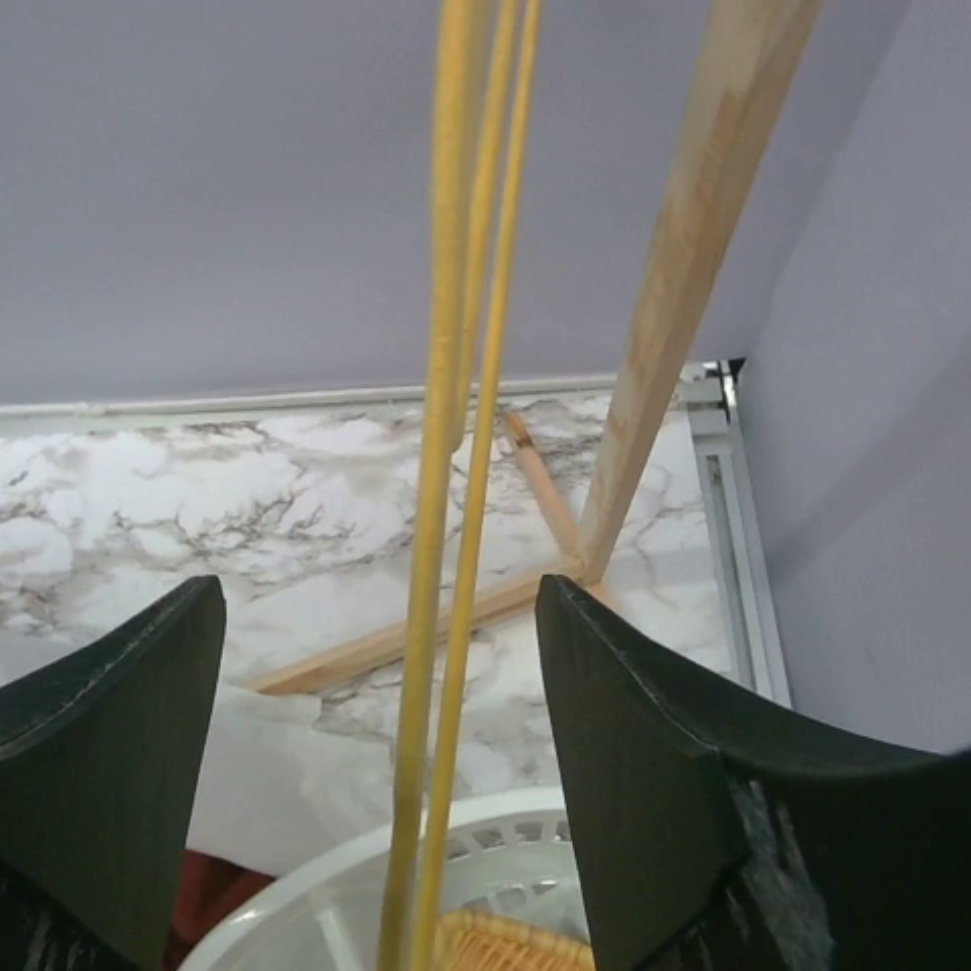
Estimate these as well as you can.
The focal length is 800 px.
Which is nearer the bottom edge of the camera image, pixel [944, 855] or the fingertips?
Pixel [944, 855] is closer to the bottom edge than the fingertips.
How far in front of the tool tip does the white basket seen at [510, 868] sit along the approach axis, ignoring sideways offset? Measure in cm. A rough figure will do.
4 cm or so.
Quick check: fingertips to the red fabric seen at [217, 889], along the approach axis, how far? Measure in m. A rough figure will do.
About 0.04 m along the axis.
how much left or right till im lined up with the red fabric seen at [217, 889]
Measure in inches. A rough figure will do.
4 in left.
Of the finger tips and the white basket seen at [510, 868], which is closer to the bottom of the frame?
The white basket seen at [510, 868] is closer to the bottom edge than the finger tips.
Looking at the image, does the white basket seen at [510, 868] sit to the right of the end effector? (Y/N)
Y
